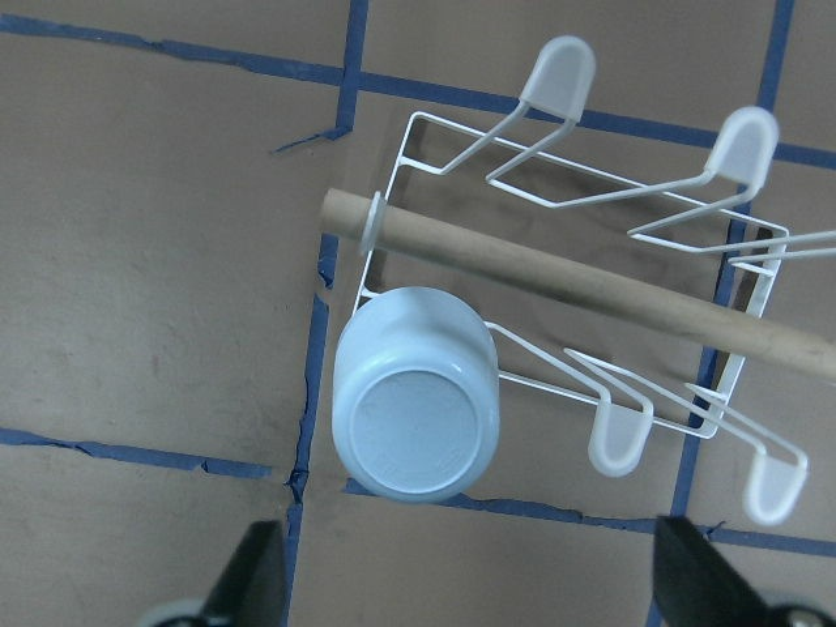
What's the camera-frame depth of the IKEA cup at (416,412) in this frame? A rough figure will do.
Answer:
20 centimeters
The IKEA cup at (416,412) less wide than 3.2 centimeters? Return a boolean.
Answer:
false
